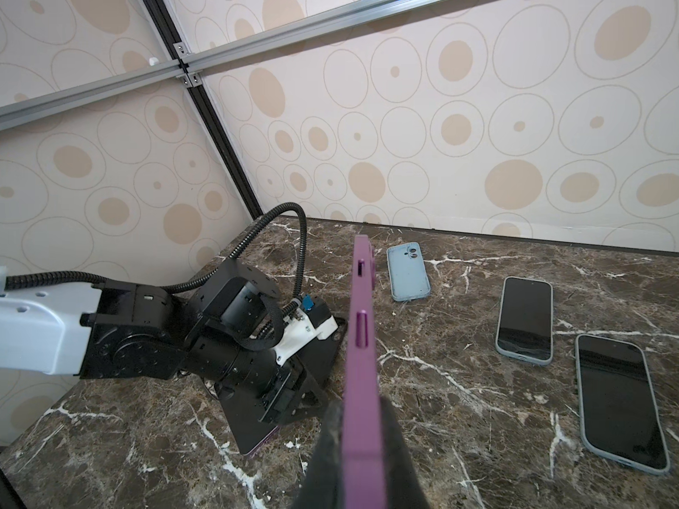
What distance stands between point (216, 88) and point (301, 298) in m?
0.665

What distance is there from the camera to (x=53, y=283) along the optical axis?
0.261 m

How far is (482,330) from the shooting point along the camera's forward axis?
44.6cm

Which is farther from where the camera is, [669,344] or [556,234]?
[556,234]

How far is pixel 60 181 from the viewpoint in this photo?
0.611 m

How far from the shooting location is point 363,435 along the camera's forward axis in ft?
0.212

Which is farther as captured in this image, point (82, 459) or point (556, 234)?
point (556, 234)

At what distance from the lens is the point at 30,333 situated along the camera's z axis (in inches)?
8.95

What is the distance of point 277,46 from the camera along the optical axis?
619mm

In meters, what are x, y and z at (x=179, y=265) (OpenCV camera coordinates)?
(-0.439, 0.029, 0.829)

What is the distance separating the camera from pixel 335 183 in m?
0.776

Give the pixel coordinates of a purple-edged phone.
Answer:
(362, 335)

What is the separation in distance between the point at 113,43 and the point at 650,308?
1.105 metres

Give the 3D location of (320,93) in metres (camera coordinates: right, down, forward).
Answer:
(-0.040, -0.337, 0.636)

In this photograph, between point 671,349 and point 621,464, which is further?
point 671,349

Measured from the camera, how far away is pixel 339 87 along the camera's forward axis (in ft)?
1.991

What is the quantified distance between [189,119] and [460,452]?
3.001ft

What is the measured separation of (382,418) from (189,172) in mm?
888
